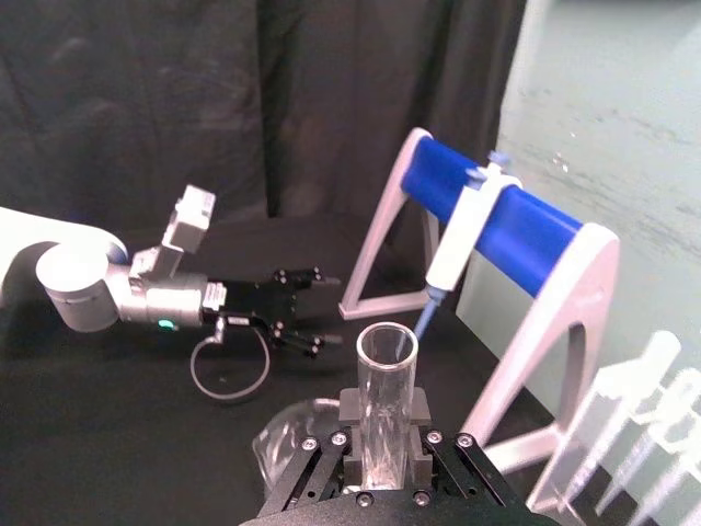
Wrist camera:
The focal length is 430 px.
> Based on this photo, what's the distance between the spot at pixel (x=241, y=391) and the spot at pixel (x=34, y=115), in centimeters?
Approximately 56 centimeters.
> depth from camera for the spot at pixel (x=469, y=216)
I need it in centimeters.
Looks like 40 centimeters.
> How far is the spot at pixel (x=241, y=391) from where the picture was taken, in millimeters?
It's 479 millimeters away.
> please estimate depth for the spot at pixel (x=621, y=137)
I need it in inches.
Estimated at 27 inches.
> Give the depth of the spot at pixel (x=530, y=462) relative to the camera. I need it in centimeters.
I'd say 46 centimeters.
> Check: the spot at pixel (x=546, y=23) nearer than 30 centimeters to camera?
nope
